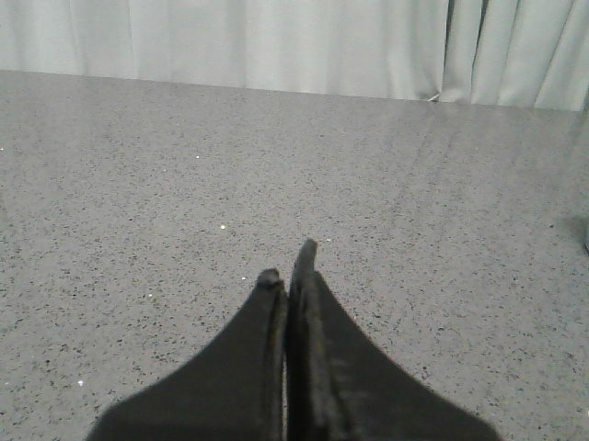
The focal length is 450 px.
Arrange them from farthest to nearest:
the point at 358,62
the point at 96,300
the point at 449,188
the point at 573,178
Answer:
the point at 358,62, the point at 573,178, the point at 449,188, the point at 96,300

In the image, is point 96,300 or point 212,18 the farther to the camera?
point 212,18

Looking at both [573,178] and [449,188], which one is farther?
[573,178]

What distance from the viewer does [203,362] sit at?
2.92 inches

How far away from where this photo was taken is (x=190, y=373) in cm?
7.0

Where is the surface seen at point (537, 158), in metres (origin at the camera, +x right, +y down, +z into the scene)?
(0.332, -0.057, 0.625)

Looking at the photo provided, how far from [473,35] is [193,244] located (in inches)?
24.04

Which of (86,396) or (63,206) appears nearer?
(86,396)

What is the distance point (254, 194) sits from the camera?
48.2 cm

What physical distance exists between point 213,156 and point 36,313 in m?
0.280

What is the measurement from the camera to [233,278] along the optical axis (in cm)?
36.5

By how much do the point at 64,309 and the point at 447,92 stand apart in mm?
705

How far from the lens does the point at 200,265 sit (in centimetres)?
37.6

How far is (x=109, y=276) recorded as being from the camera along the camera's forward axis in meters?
0.356

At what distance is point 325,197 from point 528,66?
528 millimetres

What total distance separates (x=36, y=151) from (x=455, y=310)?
1.566ft

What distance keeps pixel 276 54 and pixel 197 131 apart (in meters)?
0.240

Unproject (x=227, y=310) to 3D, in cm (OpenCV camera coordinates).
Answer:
(-5.0, 8.2, 33.5)

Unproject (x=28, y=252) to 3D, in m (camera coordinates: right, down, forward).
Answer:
(-0.218, 0.043, 0.373)

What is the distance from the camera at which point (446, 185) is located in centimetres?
53.6

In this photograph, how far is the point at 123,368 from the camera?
28.6 cm

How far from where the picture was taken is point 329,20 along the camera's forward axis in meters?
0.736

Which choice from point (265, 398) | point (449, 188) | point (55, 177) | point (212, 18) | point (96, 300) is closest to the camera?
point (265, 398)
